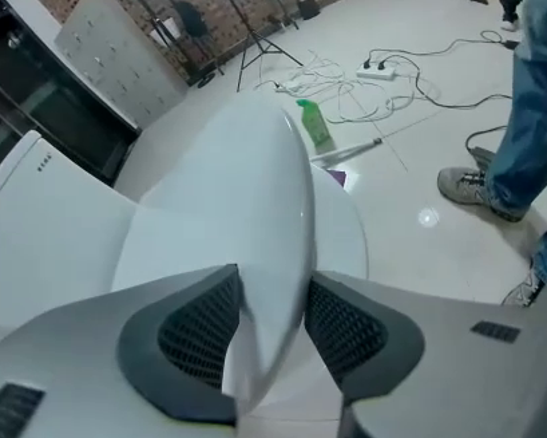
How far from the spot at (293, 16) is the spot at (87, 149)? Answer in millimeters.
About 3089 millimeters
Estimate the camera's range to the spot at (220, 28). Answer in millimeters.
About 1733 millimeters
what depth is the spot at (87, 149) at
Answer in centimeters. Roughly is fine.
About 187 centimeters
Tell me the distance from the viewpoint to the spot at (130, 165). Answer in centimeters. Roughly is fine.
About 206 centimeters
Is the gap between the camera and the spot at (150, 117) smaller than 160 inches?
Yes
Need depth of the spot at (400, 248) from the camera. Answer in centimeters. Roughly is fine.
About 52 centimeters
